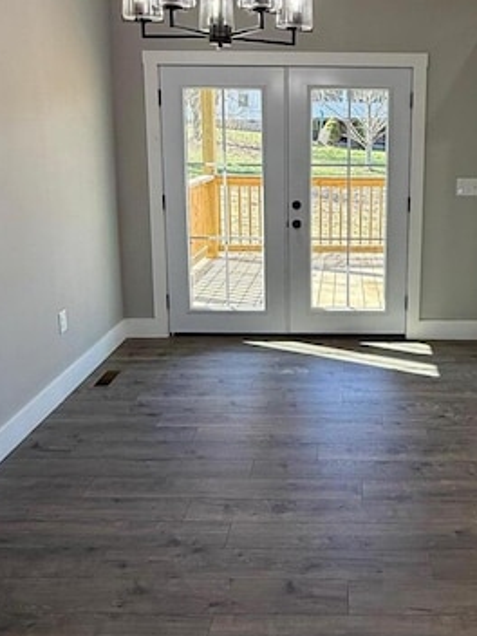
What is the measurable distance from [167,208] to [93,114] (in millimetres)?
812

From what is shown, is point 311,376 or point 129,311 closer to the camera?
point 311,376

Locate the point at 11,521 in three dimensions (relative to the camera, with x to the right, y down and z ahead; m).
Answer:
(-0.85, 0.76, 2.80)

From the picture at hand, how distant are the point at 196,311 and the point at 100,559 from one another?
2.37 metres

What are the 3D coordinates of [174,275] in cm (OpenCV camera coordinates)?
(-42, -34, 464)

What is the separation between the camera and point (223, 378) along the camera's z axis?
398 cm

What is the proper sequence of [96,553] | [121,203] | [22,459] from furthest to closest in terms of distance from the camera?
1. [121,203]
2. [22,459]
3. [96,553]

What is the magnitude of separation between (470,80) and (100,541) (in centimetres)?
339

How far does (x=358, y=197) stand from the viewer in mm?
4188

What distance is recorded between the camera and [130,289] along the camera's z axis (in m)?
4.73

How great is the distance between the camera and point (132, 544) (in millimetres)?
2565

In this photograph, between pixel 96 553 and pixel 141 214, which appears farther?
pixel 141 214

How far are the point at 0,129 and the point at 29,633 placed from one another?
2.09 meters

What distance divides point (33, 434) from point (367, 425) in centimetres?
168

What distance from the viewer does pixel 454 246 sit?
4.19 metres

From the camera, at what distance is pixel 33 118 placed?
11.0 feet

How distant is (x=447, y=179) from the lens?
405cm

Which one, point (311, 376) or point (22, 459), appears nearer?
point (22, 459)

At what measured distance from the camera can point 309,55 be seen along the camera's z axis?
3.93 m

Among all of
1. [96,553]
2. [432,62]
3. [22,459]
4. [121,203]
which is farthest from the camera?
[121,203]

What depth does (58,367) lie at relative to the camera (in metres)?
3.83

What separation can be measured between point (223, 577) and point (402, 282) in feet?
8.53

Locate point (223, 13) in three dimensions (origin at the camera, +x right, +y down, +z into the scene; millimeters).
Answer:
(-47, -1064, 2075)
